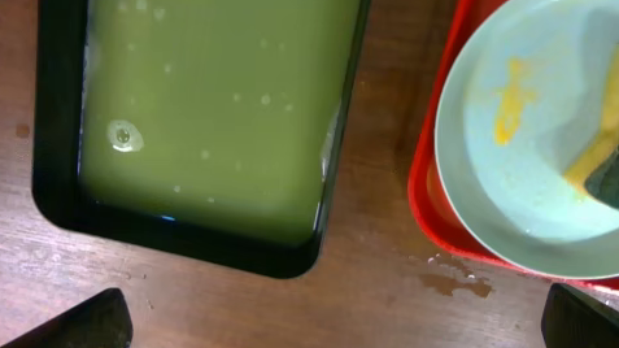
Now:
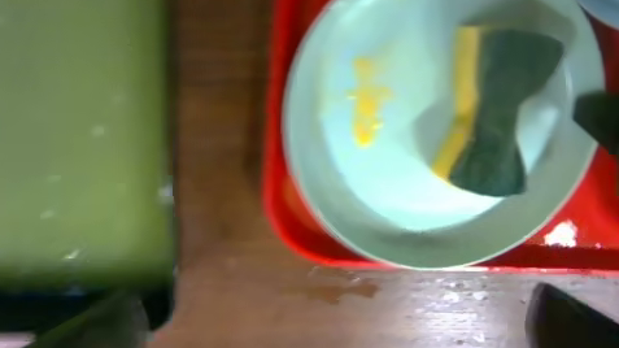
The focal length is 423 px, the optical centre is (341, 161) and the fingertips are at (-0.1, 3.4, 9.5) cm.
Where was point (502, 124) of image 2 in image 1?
out of view
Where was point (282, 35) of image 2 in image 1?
[451, 30]
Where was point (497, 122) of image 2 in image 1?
out of view
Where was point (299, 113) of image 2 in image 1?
[446, 103]
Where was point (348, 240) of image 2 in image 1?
[476, 232]
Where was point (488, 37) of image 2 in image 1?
out of view
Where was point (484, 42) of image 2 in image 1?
out of view
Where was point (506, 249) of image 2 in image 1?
out of view
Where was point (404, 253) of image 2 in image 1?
[522, 255]
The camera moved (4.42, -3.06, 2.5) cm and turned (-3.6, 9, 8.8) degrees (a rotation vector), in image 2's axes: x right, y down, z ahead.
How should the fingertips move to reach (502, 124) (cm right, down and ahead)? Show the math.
Same point in image 1: out of view, so can't triangulate
Depth by eye ≈ 23.3 cm
Right of the camera = (x - centre x) * depth / focal length = (502 - 341) * 23.3 / 423 = 8.9 cm
Down from the camera = (y - centre y) * depth / focal length = (124 - 161) * 23.3 / 423 = -2.0 cm
Offset = (right, down, depth) - fingertips = (8.9, -2.0, 23.3) - (-0.1, 3.4, 9.5) = (9.0, -5.4, 13.8) cm
Between the fingers? no
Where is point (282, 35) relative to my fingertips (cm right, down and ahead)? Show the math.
Same point in image 1: (451, 30)
Lens distortion: small
With the camera's turn undone = (451, 30) rotated by (3.6, -9, -8.8) degrees = (361, -6)
Disparity in x = 361 - 282 = 79 px
Pixels from centre = 361 - 341 = 20 px
Depth = (focal length * move right - pixels from centre * move ahead) / disparity = (423 * 4.42 - 20 * 2.5) / 79 = (1869.66 - 50) / 79 = 1819.66 / 79 = 23.0 cm
Right of the camera = (x - centre x) * depth / focal length = (282 - 341) * 23.0 / 423 = -3.2 cm
Down from the camera = (y - centre y) * depth / focal length = (35 - 161) * 23.0 / 423 = -6.9 cm
Offset = (right, down, depth) - fingertips = (-3.2, -6.9, 23.0) - (-0.1, 3.4, 9.5) = (-3.1, -10.3, 13.5) cm
Between the fingers? no
